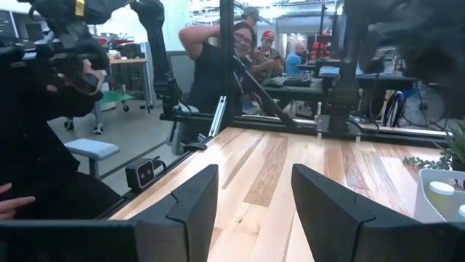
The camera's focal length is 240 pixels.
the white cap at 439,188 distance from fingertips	34.8 centimeters
